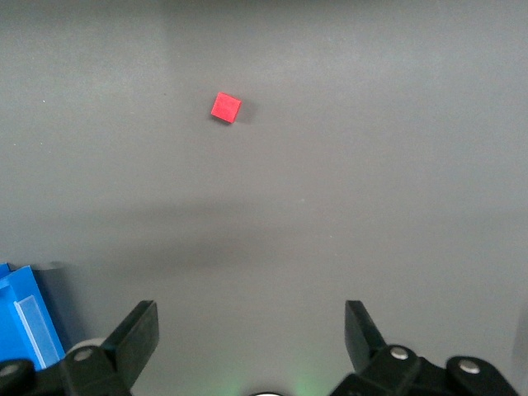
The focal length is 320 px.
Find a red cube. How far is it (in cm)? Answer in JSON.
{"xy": [226, 106], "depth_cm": 48.6}
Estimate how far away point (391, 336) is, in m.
0.640
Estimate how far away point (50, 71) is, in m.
0.497
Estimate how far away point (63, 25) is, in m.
0.479
